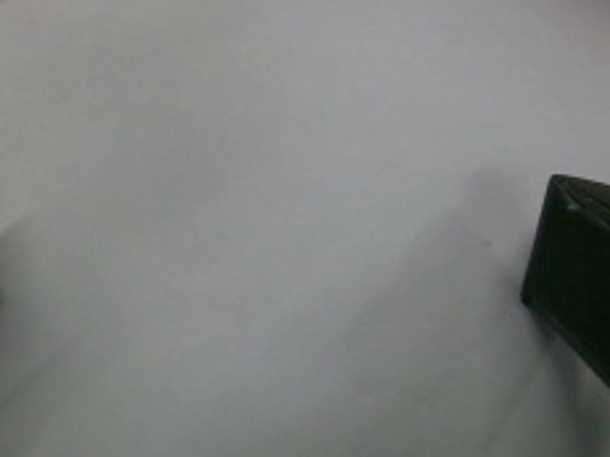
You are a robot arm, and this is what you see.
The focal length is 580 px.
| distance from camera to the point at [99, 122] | 10.6 cm |
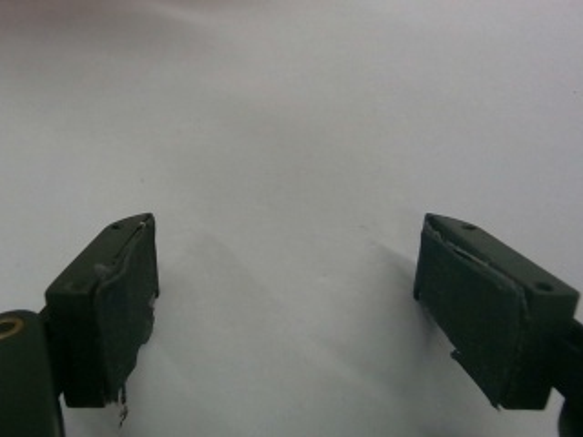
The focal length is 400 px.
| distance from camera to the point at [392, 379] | 10.8 cm |
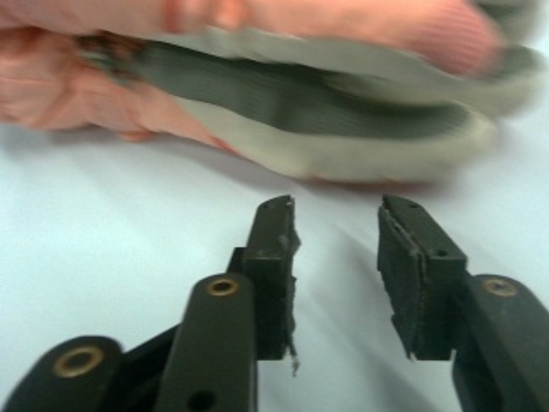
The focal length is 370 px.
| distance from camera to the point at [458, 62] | 8.7 cm |
